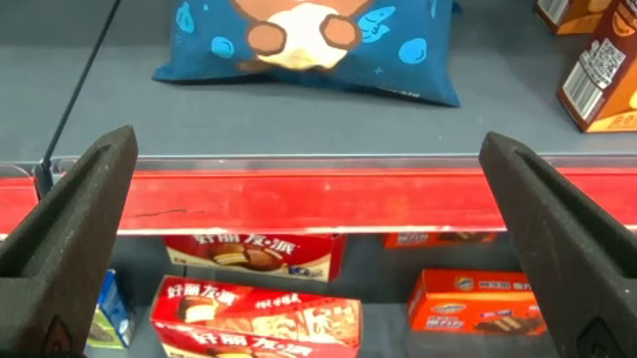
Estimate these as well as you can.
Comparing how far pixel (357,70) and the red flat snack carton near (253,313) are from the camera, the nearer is pixel (357,70).
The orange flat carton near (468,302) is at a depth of 63 centimeters.
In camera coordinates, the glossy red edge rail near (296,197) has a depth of 29 centimeters.
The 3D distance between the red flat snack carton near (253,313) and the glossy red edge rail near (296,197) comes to 31 centimeters.
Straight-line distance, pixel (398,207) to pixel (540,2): 26 centimeters.
